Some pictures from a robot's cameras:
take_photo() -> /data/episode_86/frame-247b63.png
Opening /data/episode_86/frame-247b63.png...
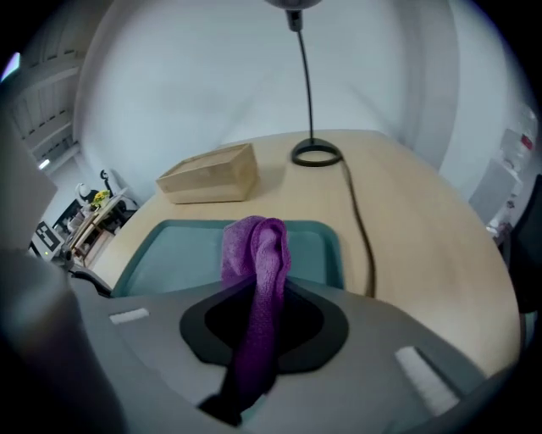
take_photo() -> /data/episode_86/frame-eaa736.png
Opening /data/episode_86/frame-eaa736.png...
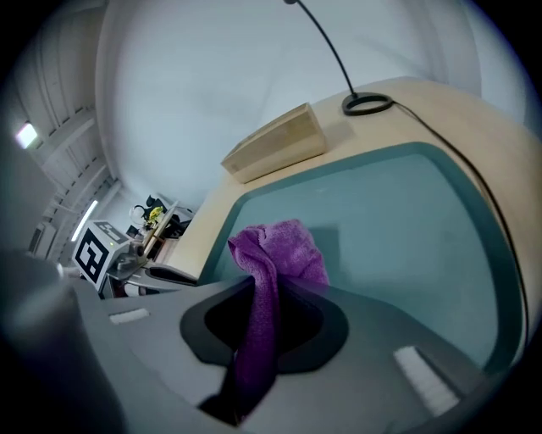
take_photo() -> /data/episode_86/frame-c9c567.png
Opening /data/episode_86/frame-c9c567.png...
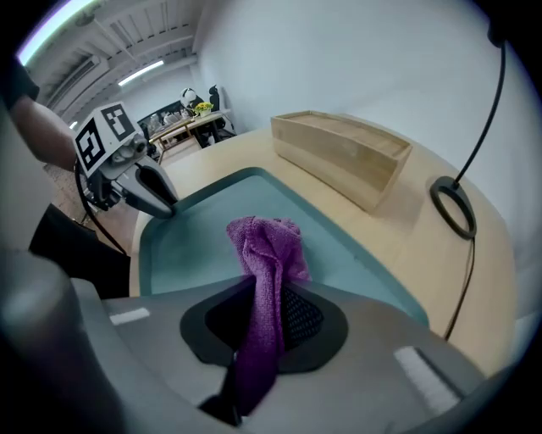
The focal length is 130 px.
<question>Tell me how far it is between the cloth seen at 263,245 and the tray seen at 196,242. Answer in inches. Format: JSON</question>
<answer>{"result_in": 4.4}</answer>
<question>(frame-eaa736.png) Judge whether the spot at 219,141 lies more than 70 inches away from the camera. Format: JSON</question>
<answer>{"result": false}</answer>
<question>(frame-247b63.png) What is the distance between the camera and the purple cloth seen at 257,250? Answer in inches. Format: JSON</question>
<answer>{"result_in": 4.0}</answer>
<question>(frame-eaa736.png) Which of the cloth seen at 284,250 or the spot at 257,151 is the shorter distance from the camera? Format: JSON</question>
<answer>{"result": "cloth seen at 284,250"}</answer>
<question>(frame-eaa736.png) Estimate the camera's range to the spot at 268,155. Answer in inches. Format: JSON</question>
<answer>{"result_in": 9.4}</answer>
